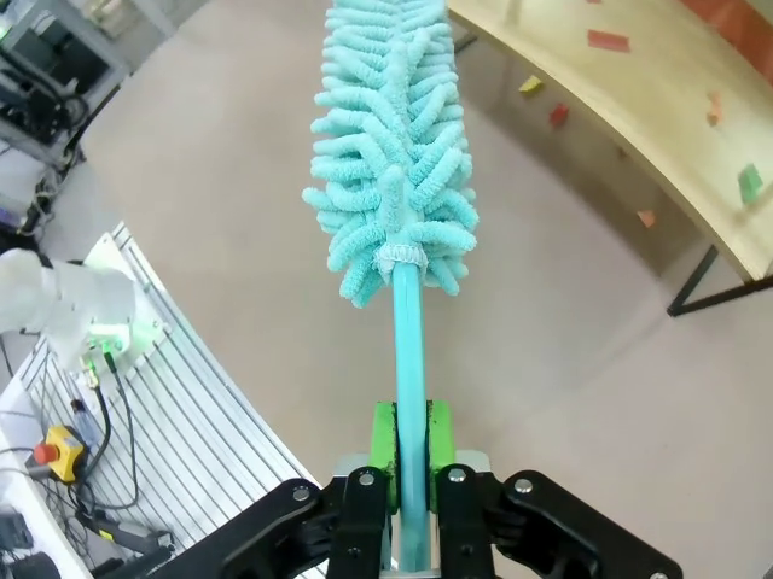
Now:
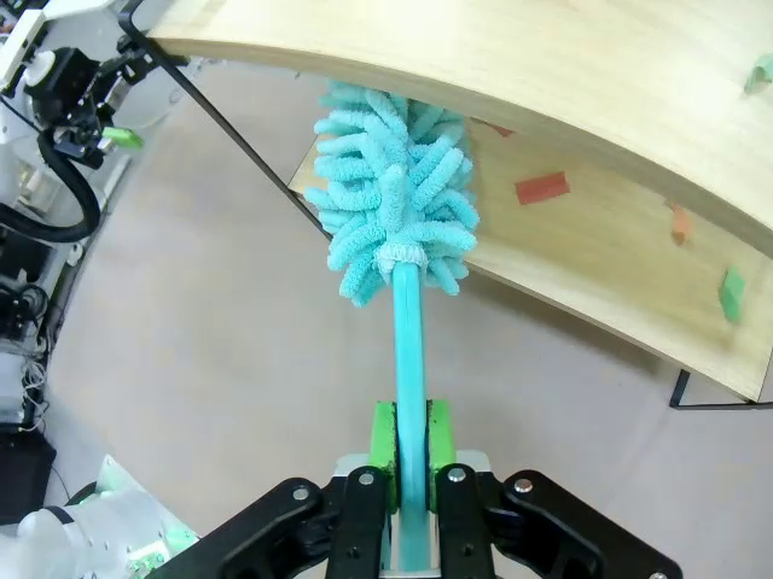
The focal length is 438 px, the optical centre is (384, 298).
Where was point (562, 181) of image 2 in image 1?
[625, 43]
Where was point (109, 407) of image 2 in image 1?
[135, 165]
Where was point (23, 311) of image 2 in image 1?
[61, 118]
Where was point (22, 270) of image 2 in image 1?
[74, 79]
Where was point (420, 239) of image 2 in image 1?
moved
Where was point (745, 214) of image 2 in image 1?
out of view
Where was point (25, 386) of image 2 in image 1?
[37, 193]
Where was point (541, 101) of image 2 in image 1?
out of view
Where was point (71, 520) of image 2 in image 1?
[52, 265]
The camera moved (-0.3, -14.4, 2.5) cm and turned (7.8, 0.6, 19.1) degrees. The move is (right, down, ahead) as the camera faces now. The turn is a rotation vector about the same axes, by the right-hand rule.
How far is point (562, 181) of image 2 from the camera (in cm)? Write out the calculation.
Same point in image 1: (625, 43)
Lens distortion: too large to triangulate
Estimated depth ≈ 29.1 cm
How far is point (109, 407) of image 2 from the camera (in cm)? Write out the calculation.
Same point in image 1: (135, 165)
Lens distortion: too large to triangulate
Estimated depth ≈ 52.1 cm
